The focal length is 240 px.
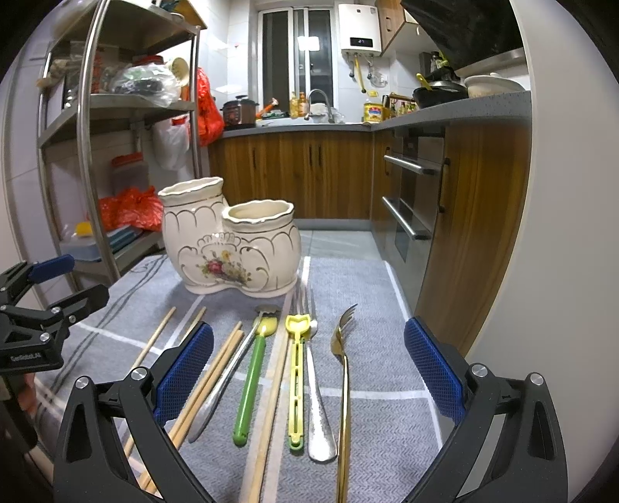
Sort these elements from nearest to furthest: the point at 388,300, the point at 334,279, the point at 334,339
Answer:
the point at 334,339 → the point at 388,300 → the point at 334,279

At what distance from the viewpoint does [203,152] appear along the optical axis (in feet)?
4.93

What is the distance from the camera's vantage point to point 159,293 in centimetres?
28.0

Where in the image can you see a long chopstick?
(271, 406)

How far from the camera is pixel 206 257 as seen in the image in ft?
0.82

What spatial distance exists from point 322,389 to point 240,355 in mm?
81

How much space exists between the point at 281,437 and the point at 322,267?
23.3 centimetres

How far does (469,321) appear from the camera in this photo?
1.360 feet

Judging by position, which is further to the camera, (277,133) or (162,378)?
(277,133)

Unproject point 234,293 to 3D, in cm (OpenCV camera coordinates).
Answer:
(-9.5, 4.7, 28.5)

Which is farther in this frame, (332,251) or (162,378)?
(332,251)

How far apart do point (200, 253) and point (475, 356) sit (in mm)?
364

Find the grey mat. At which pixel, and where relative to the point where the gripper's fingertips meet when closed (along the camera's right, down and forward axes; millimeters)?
(371, 348), offset (55, 49, 73)

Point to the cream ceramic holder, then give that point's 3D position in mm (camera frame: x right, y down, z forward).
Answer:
[231, 247], at (-84, -9, 244)

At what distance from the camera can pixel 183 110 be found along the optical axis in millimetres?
679

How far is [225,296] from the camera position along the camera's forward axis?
279 mm

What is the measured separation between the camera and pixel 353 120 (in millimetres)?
1845

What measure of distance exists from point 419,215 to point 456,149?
313 millimetres

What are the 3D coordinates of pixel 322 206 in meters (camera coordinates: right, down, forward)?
(0.087, -0.358, 1.712)

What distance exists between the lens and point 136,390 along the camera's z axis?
0.169 feet
